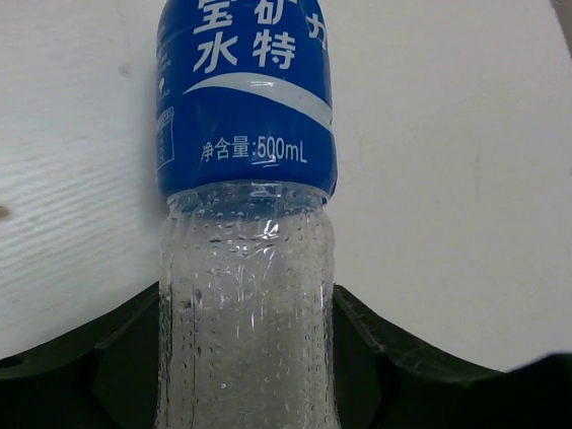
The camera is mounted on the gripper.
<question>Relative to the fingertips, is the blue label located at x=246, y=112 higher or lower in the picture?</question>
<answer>Higher</answer>
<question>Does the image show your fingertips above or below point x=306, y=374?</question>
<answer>Above</answer>
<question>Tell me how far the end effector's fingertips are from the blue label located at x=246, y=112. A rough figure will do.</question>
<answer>Around 0.07 metres</answer>
